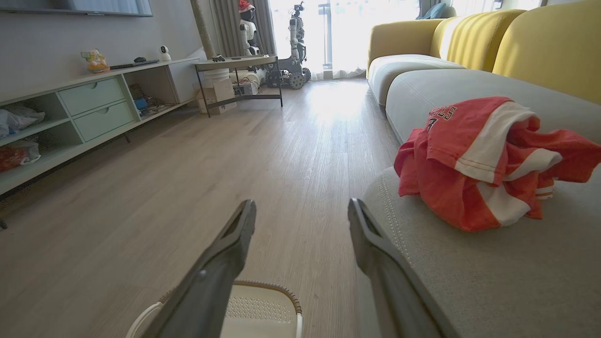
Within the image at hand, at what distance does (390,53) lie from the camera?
2.662 metres

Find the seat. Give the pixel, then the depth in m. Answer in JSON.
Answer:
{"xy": [469, 272], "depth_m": 0.247}

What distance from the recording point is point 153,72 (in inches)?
81.70

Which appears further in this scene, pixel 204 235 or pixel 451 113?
pixel 204 235

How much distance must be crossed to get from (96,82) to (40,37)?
484mm

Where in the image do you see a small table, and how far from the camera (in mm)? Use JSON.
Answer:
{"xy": [239, 62], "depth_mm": 2210}

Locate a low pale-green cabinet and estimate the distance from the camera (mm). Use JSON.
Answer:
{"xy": [88, 108], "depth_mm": 1410}

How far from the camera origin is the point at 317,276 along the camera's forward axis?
669mm

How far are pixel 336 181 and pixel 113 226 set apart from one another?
3.193 ft

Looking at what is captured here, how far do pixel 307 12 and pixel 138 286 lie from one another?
4073 millimetres

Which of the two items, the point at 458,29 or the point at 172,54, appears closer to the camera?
the point at 458,29

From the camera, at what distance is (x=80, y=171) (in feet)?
4.958

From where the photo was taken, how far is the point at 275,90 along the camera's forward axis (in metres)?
3.335

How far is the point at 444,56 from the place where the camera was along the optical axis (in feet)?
6.929

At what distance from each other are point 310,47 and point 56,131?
3441mm

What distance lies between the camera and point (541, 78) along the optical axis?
3.344 ft

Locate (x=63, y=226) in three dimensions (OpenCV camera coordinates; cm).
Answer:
(-103.4, 25.0, 99.4)

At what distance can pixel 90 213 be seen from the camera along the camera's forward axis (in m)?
1.063

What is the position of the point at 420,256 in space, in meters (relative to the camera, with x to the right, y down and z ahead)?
(0.149, 0.107, 0.288)

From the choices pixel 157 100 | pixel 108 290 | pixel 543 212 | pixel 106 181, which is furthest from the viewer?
pixel 157 100
